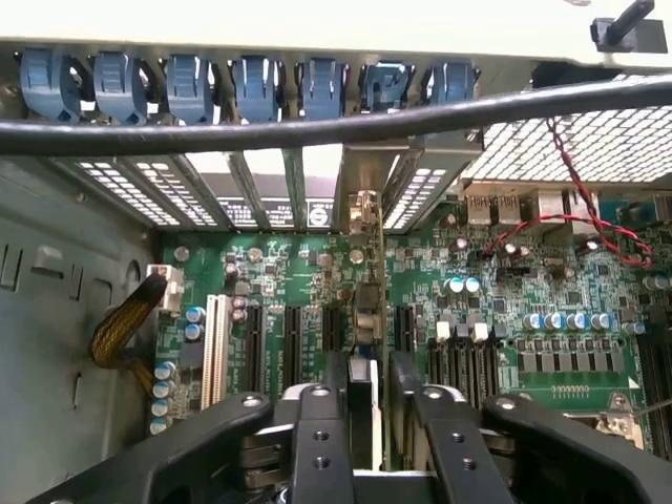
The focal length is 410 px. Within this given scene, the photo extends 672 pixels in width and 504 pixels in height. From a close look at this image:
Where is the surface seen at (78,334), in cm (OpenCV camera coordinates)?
(-10.5, 3.2, 16.7)

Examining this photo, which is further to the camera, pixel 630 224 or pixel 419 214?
pixel 630 224

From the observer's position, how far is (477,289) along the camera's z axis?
0.761 feet

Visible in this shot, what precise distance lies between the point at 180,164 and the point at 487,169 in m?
0.14

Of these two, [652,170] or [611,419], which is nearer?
[652,170]

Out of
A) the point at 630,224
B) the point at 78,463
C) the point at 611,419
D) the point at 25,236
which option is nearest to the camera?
the point at 25,236

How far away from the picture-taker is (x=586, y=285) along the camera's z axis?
244 mm

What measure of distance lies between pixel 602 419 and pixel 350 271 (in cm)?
16.2

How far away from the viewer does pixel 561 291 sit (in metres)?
0.24

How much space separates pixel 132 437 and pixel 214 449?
0.15m

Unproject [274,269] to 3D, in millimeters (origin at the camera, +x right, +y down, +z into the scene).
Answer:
(-35, 7, 237)

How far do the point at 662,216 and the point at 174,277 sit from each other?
272 mm

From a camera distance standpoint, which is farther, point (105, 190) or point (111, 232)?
point (111, 232)

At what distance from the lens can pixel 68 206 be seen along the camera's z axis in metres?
0.16

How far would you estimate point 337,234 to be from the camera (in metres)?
0.24

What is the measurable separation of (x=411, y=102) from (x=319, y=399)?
0.10m

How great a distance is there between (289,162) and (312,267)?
0.10 metres

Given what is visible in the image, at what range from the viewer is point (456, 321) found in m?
0.23

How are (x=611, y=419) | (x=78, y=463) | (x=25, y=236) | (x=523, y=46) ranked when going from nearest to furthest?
(x=523, y=46)
(x=25, y=236)
(x=78, y=463)
(x=611, y=419)

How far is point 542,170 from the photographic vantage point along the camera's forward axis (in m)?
0.20

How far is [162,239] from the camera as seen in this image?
9.33 inches

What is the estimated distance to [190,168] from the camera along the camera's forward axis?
0.15 metres

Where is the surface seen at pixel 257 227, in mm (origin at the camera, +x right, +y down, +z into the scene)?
(-44, -17, 233)
